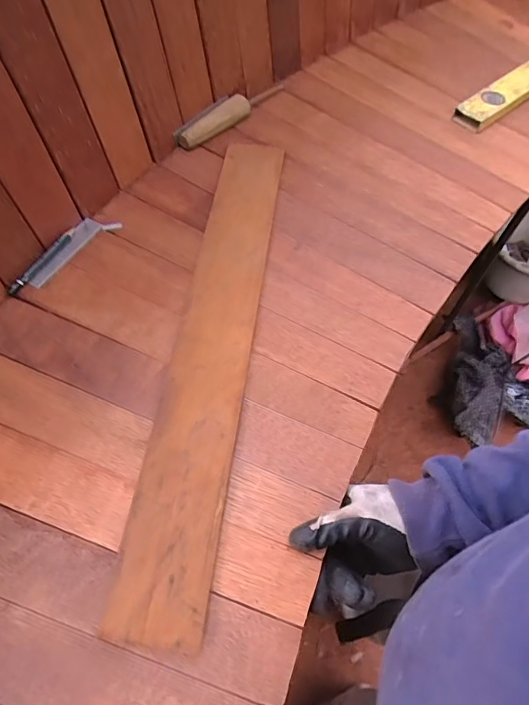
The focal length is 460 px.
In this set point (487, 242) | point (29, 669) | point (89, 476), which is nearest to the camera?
point (29, 669)

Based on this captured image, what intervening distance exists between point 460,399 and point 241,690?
103.6 centimetres

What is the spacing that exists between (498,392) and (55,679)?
1263mm

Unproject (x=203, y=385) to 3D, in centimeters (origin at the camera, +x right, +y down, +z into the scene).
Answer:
(-6.0, 3.3, 45.4)

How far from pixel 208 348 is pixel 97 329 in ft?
0.410

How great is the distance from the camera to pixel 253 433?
0.441 m

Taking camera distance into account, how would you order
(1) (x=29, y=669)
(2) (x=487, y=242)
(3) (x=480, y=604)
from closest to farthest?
(3) (x=480, y=604), (1) (x=29, y=669), (2) (x=487, y=242)

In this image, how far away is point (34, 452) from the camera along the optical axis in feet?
1.396

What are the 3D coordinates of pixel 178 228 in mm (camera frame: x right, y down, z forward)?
(-107, -155, 571)

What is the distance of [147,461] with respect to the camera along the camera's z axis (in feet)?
1.367

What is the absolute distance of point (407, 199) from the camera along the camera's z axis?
60.3 cm

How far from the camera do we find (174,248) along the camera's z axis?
0.553 meters

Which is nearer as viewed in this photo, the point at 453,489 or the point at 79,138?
the point at 453,489

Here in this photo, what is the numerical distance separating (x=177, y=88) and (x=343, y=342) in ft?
1.338

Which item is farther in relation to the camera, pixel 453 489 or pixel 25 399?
pixel 25 399

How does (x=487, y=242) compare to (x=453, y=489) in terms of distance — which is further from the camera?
(x=487, y=242)

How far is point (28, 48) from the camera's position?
438 mm

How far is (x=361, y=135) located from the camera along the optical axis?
2.199ft

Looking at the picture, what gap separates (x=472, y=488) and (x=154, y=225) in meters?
0.458

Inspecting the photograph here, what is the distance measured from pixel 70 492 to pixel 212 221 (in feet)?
1.154

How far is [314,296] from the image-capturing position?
525 millimetres

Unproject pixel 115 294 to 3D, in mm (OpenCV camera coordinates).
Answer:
(-169, -65, 517)

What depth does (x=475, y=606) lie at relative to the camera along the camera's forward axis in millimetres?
255
